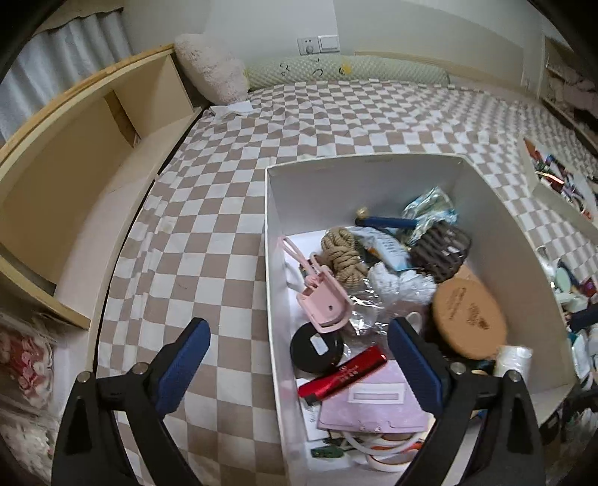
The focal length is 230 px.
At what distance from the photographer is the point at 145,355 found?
0.745 feet

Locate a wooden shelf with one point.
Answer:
[75,180]

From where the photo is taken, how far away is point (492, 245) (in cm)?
20.3

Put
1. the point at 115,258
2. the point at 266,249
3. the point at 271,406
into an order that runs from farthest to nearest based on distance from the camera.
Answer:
the point at 115,258, the point at 271,406, the point at 266,249

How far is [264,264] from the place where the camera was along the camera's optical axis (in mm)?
295

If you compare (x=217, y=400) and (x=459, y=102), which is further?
(x=459, y=102)

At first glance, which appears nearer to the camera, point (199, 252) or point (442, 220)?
point (442, 220)

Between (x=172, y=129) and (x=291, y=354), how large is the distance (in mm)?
724

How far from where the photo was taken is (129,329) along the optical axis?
0.816 ft

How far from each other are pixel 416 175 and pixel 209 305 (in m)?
0.309

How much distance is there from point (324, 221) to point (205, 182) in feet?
0.835

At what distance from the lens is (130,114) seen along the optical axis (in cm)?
53.2

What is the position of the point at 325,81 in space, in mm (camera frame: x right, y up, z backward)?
(106, 648, -665)

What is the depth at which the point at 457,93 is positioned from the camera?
56.8 cm

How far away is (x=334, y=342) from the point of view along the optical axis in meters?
0.189

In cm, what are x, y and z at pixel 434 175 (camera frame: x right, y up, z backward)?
(18.2, 10.7, -25.1)

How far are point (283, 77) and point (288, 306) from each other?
2.787 ft

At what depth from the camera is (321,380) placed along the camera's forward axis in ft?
0.586
